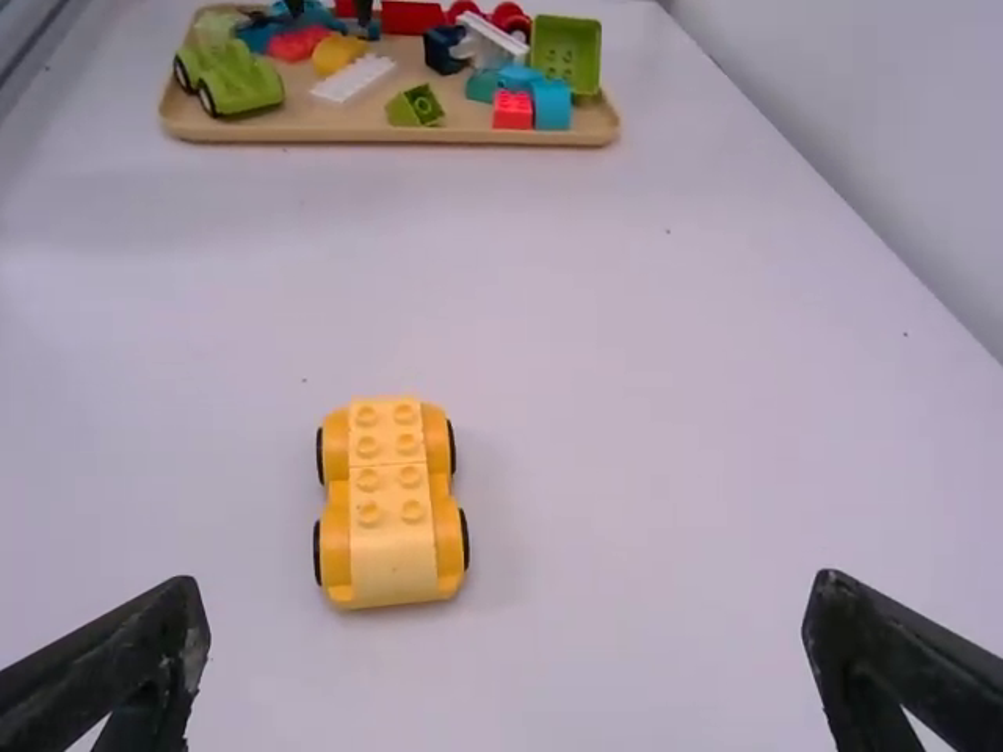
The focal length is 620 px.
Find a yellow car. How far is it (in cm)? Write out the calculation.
Pixel: (391, 503)
Edges: (391, 398), (391, 605)
Span in pixels = 605 - 398 = 207 px
Physical span: about 8.7 cm
Distance = focal length * physical span / span in pixels = 620 * 8.7 / 207 = 26.1 cm
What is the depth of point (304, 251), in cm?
39.4
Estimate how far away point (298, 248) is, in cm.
39.6
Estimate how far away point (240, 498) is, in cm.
27.5
